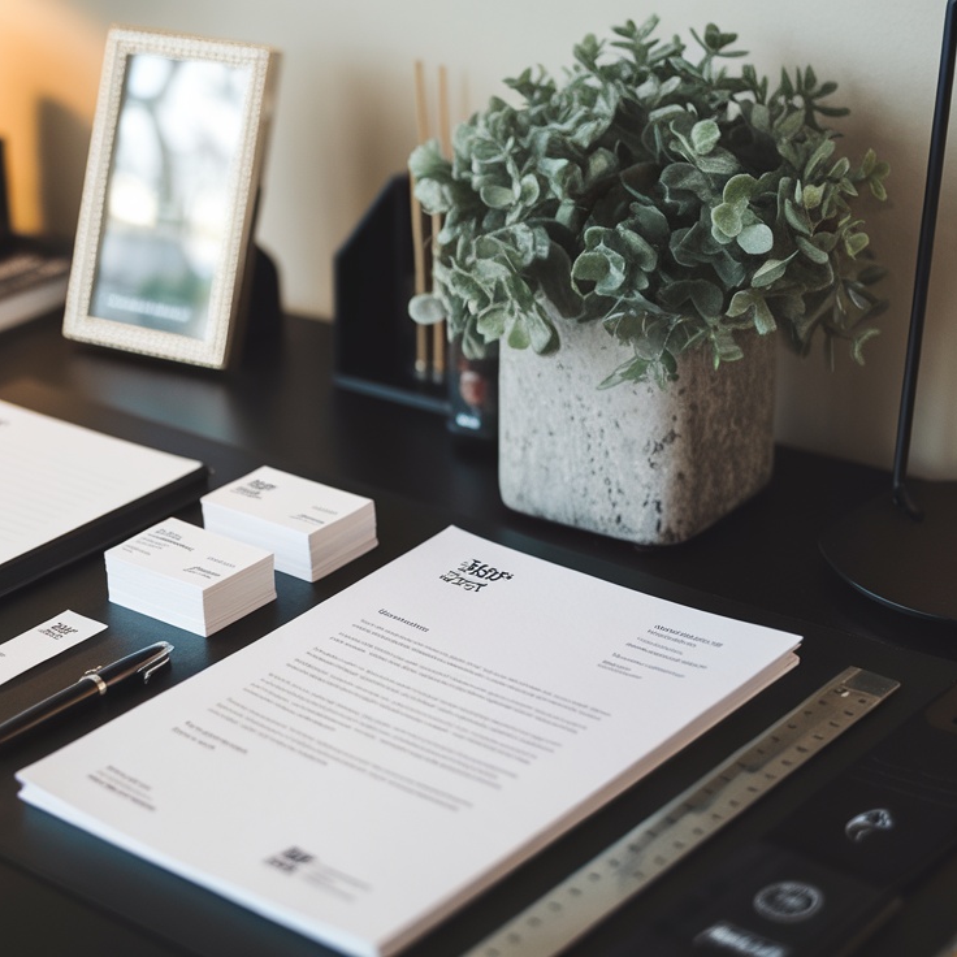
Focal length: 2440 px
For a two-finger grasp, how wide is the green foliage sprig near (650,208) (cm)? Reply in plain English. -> Best guess: 21.9 centimetres.
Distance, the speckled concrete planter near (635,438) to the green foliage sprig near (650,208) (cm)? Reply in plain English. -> Straight line: 12.1 centimetres.
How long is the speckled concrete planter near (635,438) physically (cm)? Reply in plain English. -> 13.5 centimetres or so.
